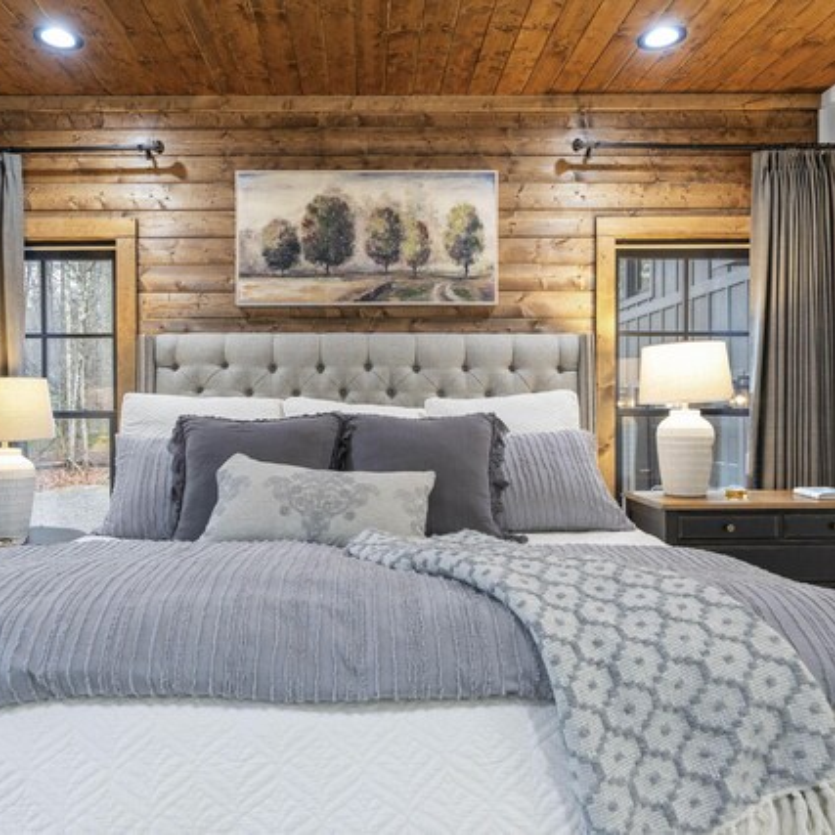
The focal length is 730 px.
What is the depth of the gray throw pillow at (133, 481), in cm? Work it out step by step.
Edges: (138, 435), (138, 540)
Actual size ≈ 35.5 cm
Size in the image = 540 − 435 = 105 px
Distance = focal length × actual size ÷ size in the image = 730 × 35.5 ÷ 105 = 246.8 cm
